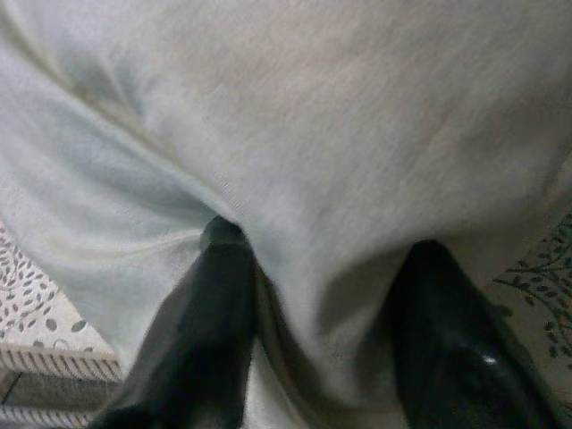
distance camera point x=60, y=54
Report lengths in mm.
80 mm from the camera.
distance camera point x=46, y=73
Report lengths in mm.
87 mm from the camera.
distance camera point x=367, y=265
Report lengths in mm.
60 mm from the camera.
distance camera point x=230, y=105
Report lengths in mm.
60 mm from the camera.
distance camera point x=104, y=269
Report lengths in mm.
113 mm from the camera.
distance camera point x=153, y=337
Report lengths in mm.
61 mm from the camera.
